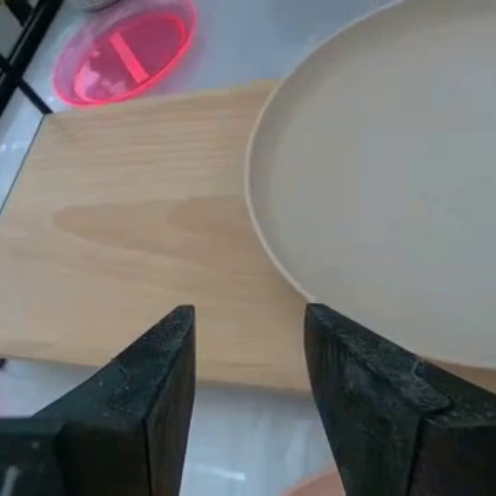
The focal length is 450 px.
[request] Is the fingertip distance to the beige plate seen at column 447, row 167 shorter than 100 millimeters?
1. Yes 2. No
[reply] 2
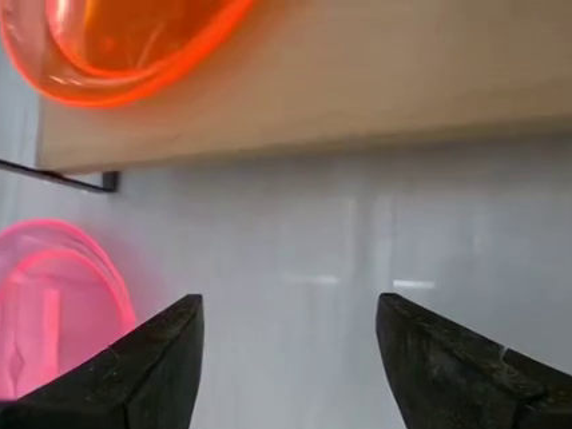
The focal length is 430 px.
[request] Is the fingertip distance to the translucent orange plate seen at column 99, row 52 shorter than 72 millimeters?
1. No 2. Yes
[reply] 1
